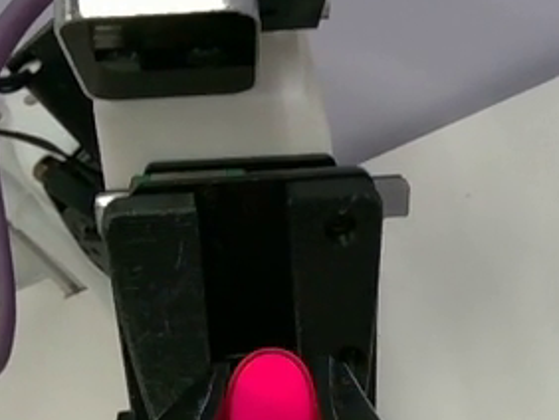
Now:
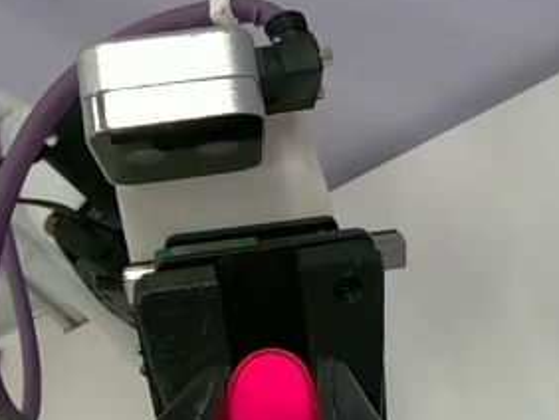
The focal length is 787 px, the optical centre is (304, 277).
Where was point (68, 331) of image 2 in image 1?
[68, 297]
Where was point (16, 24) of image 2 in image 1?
out of view
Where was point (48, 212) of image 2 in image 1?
[37, 156]
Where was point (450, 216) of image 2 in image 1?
[466, 202]
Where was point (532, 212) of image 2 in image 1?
[551, 203]
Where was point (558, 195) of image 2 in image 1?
out of view
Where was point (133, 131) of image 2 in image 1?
moved
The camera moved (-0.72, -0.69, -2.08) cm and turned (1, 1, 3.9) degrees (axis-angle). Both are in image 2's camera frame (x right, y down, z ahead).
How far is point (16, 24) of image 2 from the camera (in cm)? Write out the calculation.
Match in image 1: out of view, so can't triangulate
Estimated depth ≈ 67.3 cm
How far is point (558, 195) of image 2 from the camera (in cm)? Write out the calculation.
Match in image 1: out of view, so can't triangulate
Estimated depth ≈ 61.3 cm
